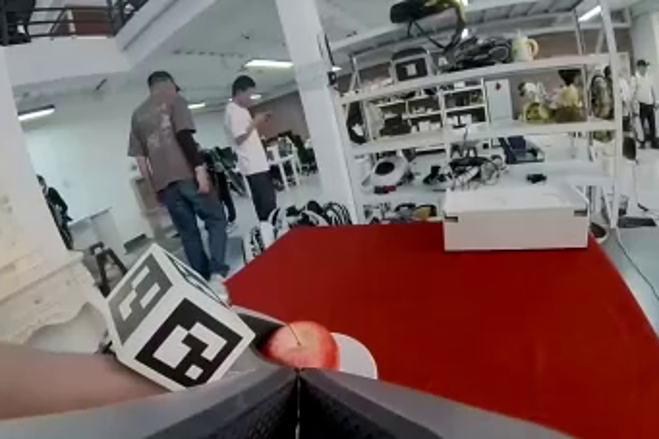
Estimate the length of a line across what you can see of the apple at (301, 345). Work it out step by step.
True size: about 7.5 cm
Endpoints: (265, 345), (337, 345)
Apparent size = 337 - 265 = 72 px
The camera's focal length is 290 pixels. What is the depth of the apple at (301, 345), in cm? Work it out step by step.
Depth = focal length * true size / apparent size = 290 * 7.5 / 72 = 30.2 cm
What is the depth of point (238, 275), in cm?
63.6
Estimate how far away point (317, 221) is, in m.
2.128
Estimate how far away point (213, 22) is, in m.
2.750
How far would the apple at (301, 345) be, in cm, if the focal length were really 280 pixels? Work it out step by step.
Depth = focal length * true size / apparent size = 280 * 7.5 / 72 = 29.2 cm
